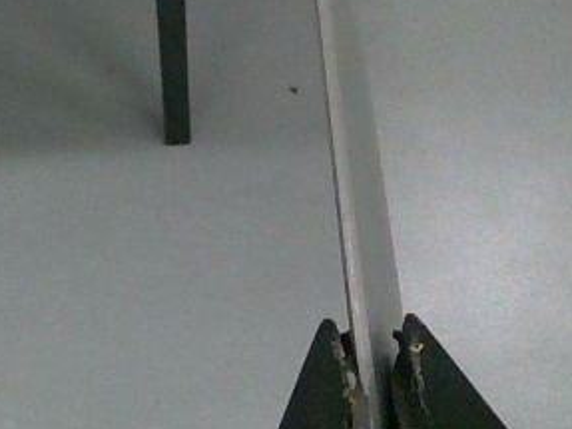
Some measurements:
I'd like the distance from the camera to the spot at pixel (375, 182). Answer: 11.5 cm
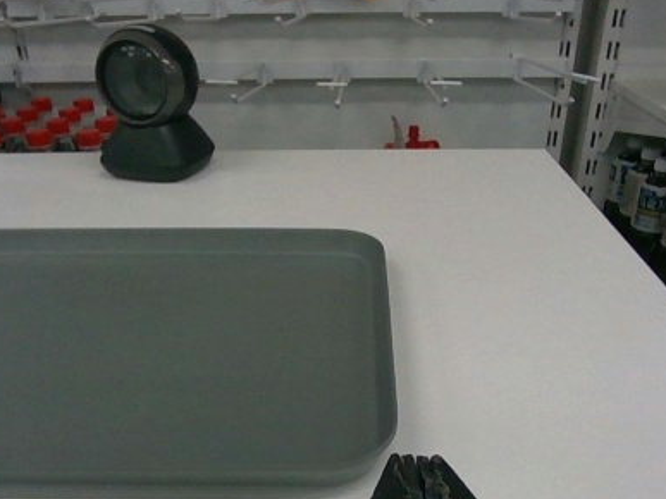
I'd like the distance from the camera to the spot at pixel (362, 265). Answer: 48.8 cm
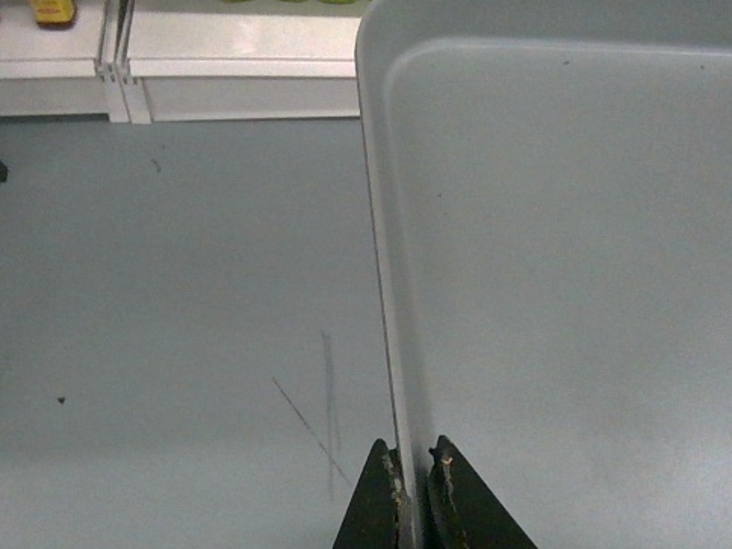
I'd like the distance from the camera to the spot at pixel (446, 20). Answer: 16.5 cm
